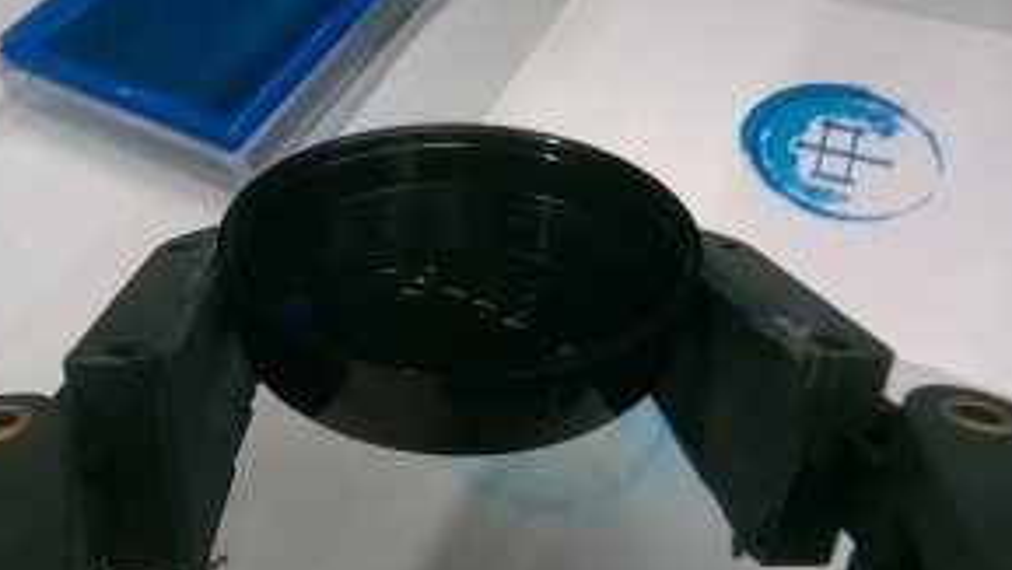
How wide does the hand have to open to take the round blue imprint @ (838, 148)? Roughly is fine.
4 cm
Tell me the distance between the camera and the round blue imprint @ (838, 148). Roughly is fine.
17 cm
